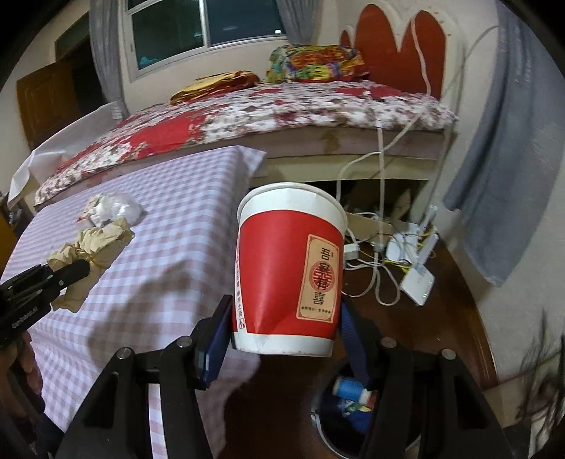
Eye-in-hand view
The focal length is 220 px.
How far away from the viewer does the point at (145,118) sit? 866 millimeters
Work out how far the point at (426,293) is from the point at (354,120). 606 millimeters
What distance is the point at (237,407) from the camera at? 461 millimeters
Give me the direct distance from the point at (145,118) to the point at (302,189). 1282 millimeters
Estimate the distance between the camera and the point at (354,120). 501 millimeters
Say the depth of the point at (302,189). 106 millimeters
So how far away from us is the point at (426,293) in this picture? 624 millimeters
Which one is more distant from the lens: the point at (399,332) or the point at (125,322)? the point at (399,332)
